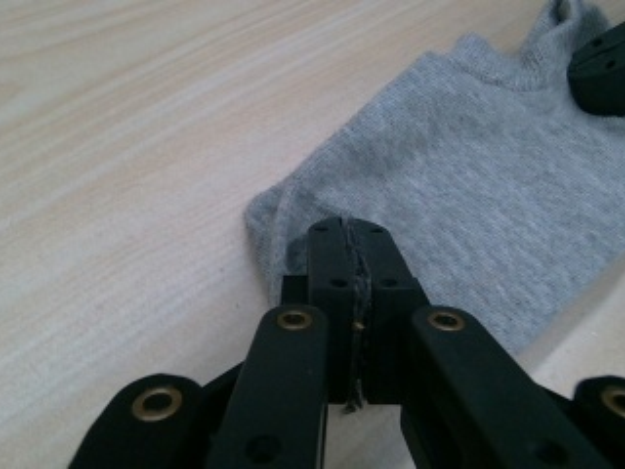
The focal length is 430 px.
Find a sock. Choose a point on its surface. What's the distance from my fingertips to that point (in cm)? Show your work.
Where the fingertips would meet: at (344, 262), depth ~ 11.4 cm
Sock: at (500, 196), depth ~ 12.0 cm
Forward = object depth - fingertip depth = 12.0 - 11.4 = 0.6 cm
Right of the fingertips ~ 4.5 cm
Down from the fingertips ~ -1.8 cm
Distance = sqrt(forward**2 + right**2 + down**2) = sqrt(0.6**2 + 4.5**2 + (-1.8)**2) = 4.9 cm
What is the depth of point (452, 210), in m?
0.115
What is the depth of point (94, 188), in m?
0.126
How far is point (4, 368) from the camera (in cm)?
10.1
